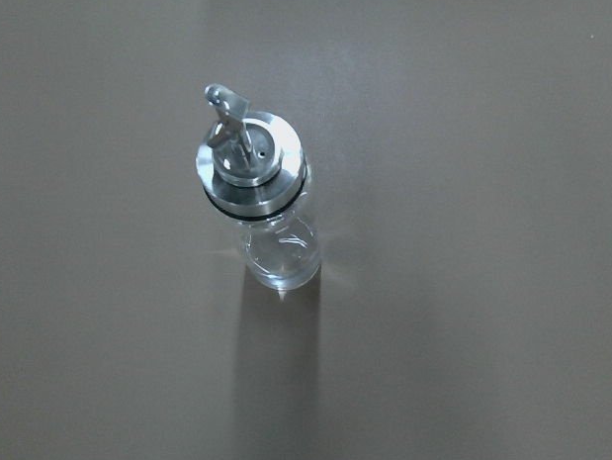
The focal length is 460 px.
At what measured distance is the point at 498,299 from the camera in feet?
1.167

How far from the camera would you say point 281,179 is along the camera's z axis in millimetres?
214

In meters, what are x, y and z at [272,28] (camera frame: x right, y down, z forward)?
(-0.033, -0.196, 0.443)

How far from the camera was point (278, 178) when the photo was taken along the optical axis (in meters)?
0.213

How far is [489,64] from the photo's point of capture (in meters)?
0.422

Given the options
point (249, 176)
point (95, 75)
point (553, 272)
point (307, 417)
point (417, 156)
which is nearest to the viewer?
point (249, 176)

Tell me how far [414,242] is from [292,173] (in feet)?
0.611

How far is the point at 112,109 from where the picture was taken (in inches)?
16.54

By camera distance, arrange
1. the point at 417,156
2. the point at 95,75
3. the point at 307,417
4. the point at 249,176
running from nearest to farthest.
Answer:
the point at 249,176
the point at 307,417
the point at 417,156
the point at 95,75

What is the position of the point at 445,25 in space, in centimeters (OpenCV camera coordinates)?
(13.3, -19.6, 43.8)

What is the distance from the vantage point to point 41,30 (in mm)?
451

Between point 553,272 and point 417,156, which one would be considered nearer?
point 553,272

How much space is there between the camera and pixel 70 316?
14.24 inches

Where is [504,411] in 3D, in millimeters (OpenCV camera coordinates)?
(144, 131, 331)

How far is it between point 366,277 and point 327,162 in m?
0.106

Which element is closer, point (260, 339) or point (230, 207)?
point (230, 207)

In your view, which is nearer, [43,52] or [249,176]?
[249,176]

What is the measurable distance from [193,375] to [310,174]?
188mm

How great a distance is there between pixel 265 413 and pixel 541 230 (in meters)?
0.261

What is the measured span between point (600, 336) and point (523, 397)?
0.252 ft

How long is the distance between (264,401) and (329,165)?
0.198 metres

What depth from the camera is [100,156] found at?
0.405 m

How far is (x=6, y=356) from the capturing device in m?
0.353
